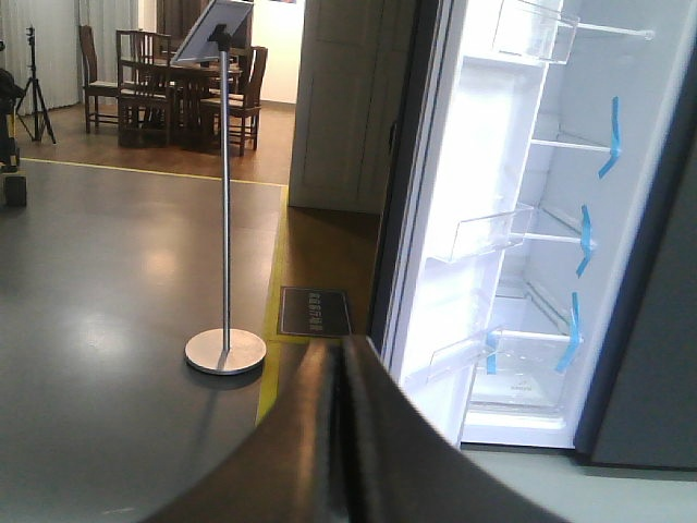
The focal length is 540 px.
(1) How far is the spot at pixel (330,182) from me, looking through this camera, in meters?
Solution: Relative to the camera, the spot at pixel (330,182) sits at a depth of 3.907 meters.
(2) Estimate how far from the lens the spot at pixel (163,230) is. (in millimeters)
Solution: The spot at pixel (163,230) sits 3006 millimeters from the camera.
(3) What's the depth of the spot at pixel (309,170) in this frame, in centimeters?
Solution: Seen from the camera, the spot at pixel (309,170) lies at a depth of 386.7 centimeters.
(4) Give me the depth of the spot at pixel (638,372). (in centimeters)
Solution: From the lens, the spot at pixel (638,372) is about 139.6 centimeters away.
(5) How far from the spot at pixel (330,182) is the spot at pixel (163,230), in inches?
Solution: The 3D distance between the spot at pixel (163,230) and the spot at pixel (330,182) comes to 52.7 inches.
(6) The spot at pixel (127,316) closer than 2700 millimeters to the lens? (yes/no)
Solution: Yes
